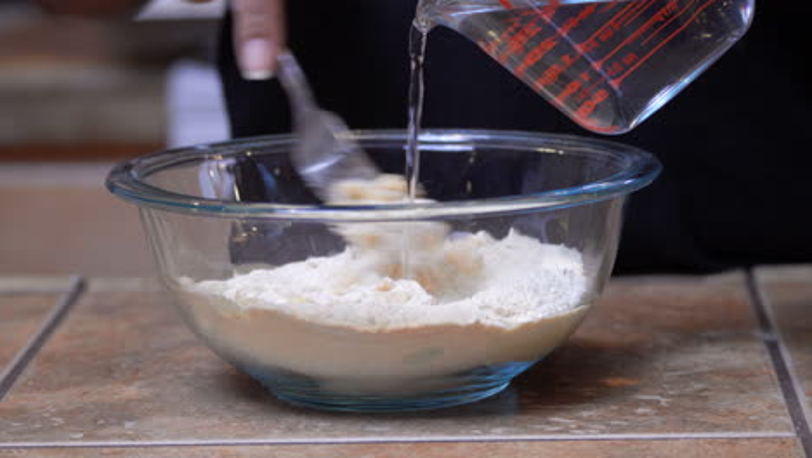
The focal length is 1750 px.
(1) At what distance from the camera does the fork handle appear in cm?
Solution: Around 94.0 cm.
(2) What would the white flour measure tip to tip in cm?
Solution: Around 17.7 cm.
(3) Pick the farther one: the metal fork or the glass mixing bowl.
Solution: The metal fork.
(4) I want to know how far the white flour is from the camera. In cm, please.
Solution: Around 76.9 cm.
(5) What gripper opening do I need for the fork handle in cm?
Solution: Around 1.2 cm.
